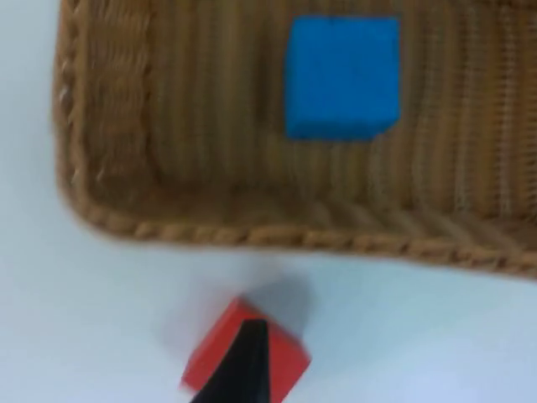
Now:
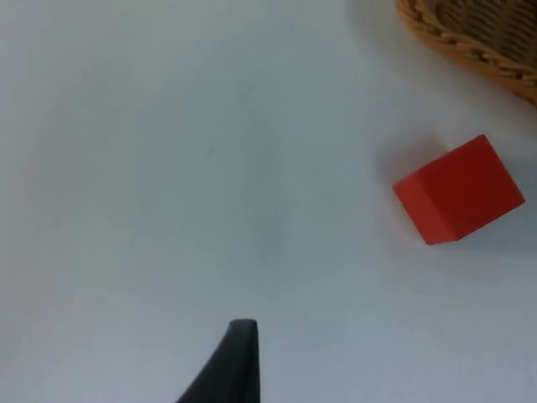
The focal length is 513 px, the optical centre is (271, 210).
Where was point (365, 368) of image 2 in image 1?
out of view
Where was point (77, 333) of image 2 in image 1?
out of view
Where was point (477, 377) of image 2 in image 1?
out of view
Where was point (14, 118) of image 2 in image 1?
out of view
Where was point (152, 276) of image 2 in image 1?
out of view
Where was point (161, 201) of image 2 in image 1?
out of view
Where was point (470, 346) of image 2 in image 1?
out of view
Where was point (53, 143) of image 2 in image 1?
out of view
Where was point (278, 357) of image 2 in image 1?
out of view
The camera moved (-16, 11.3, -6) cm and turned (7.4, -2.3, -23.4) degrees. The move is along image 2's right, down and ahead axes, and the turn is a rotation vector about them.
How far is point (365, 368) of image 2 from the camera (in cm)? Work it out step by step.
Same point in image 1: out of view, so can't triangulate
Estimated depth: about 33.4 cm
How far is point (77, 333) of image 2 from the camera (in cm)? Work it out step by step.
Same point in image 1: out of view, so can't triangulate
Estimated depth: about 32.9 cm
